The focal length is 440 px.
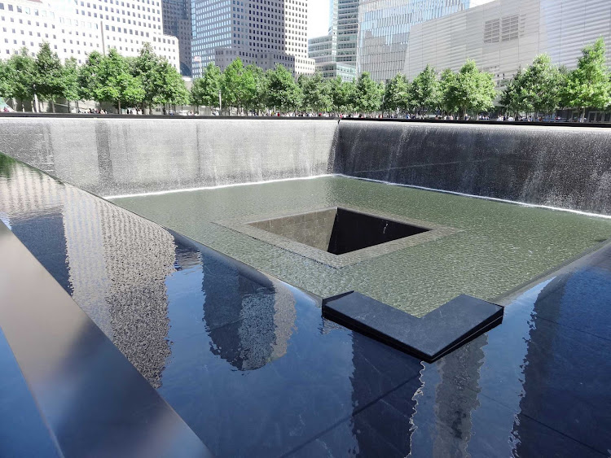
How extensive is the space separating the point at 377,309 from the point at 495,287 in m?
3.14

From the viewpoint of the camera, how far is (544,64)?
29875 mm

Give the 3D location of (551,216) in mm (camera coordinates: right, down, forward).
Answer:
(5328, -265, 9594)

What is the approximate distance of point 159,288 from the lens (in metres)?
2.99

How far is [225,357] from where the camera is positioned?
2207 mm

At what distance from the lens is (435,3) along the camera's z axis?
71938 mm

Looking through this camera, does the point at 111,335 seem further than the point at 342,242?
No

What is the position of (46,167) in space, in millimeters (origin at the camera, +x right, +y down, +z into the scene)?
(-6204, -1466, 10609)

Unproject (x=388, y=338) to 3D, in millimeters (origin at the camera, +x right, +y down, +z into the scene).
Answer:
(455, 605, 2434)

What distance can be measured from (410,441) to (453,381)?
556 millimetres

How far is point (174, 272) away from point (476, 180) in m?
10.8

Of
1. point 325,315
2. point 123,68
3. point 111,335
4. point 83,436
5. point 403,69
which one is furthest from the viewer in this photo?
point 403,69

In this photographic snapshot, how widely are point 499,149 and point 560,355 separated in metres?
10.4

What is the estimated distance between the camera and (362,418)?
1.79 meters

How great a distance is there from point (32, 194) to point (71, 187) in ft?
3.86

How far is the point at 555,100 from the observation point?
98.5 ft

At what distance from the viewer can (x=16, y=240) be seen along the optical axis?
256 cm

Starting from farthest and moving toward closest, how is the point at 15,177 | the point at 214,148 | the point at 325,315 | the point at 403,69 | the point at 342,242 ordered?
the point at 403,69
the point at 214,148
the point at 342,242
the point at 15,177
the point at 325,315

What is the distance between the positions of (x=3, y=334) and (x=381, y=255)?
18.0 feet

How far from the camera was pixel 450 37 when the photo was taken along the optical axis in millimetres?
60281

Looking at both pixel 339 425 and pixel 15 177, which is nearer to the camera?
pixel 339 425

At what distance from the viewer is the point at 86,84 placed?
37.3 m

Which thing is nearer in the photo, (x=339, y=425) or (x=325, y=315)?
(x=339, y=425)
